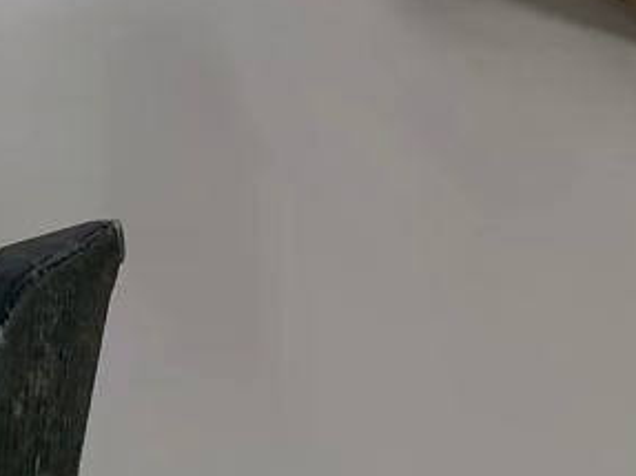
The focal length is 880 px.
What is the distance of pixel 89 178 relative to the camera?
31.1 centimetres

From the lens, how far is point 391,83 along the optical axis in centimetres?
36.9

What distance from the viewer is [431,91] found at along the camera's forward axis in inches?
14.45

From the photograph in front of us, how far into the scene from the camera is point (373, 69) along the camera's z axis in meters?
0.375

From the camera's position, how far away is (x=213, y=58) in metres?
0.369

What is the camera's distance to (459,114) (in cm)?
35.9

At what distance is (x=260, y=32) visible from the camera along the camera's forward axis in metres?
0.386

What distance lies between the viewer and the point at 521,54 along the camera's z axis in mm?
396
